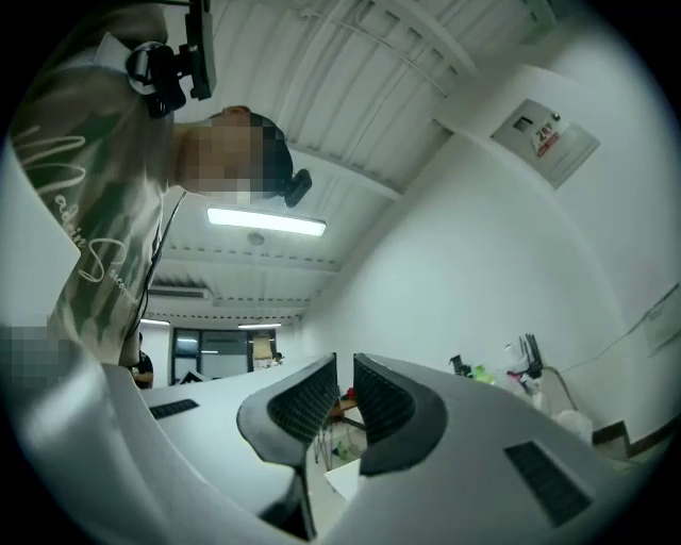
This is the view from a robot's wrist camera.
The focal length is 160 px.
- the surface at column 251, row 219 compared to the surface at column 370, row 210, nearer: The surface at column 251, row 219.
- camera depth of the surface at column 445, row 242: 1.2 m.
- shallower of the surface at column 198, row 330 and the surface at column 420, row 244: The surface at column 420, row 244.
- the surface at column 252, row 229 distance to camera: 1.9 m.
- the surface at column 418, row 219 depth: 1.5 m.
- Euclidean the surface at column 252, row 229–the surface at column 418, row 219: 2.0 m.
